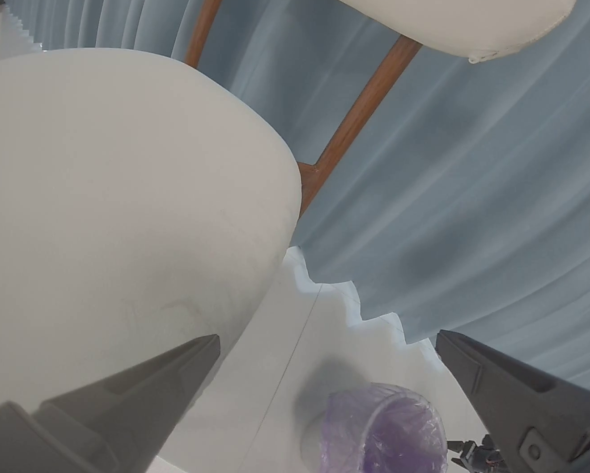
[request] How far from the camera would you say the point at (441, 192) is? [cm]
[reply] Roughly 43.5 cm.
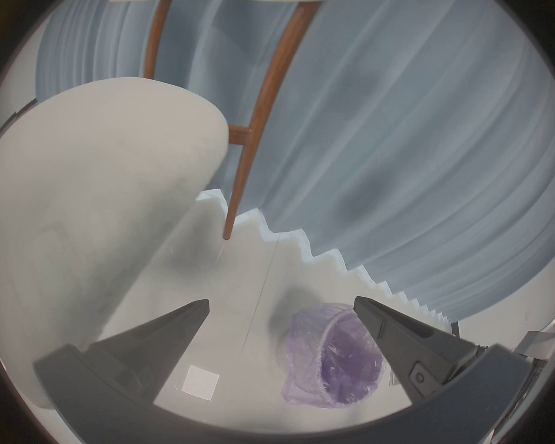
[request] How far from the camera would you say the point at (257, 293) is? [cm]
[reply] Roughly 50.5 cm.
